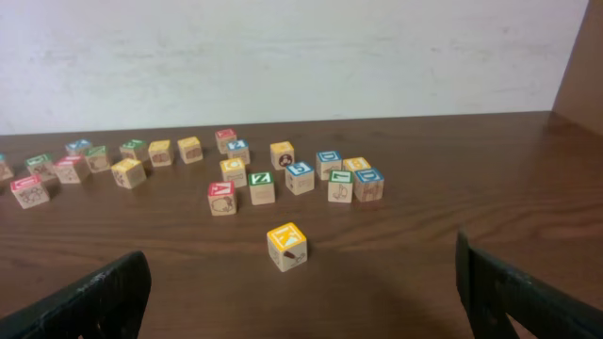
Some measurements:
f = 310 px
To reach the yellow block at pixel [285, 235], the hand has to go left.
Relative to the end effector, the green-edged block at pixel [258, 178] falls on the left.
The along-axis distance from the fingertips to the green-edged block at pixel [258, 178] works out to 27.7 centimeters.
Depth-wise, along the approach, the yellow block at pixel [285, 235] lies in front of the fingers by 17.5 centimeters.
